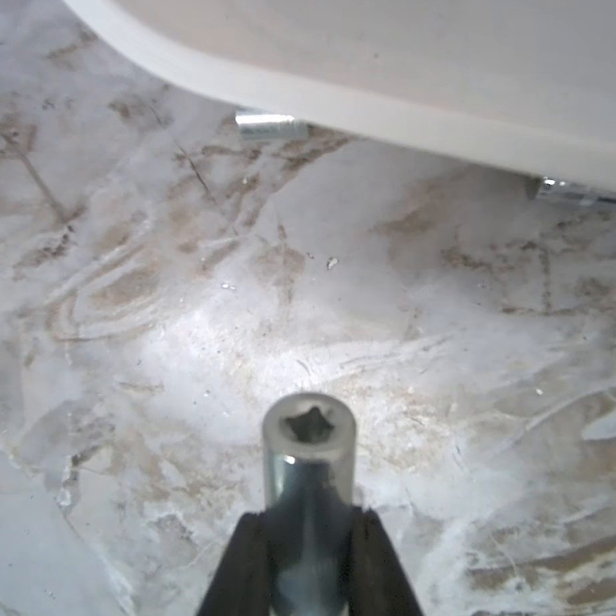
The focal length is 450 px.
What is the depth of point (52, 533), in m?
0.200
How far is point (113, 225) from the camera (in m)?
0.155
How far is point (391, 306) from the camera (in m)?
0.145
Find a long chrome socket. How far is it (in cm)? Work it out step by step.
Location: (309, 425)
Endpoints: (265, 523), (351, 523)
Span in the image = 351 − 265 = 86 px
Actual span ≈ 1.5 cm
Depth = focal length × actual span ÷ span in the image = 450 × 1.5 ÷ 86 = 7.8 cm
